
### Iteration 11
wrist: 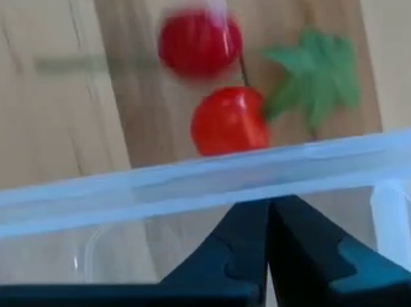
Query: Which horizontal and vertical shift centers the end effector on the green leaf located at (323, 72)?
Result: 2.0 cm right, 2.7 cm up

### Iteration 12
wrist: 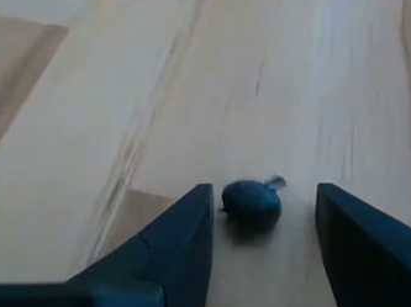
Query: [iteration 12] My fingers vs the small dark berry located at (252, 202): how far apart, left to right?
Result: 0.5 cm left
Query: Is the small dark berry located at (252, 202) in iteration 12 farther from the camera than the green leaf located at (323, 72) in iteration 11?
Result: no
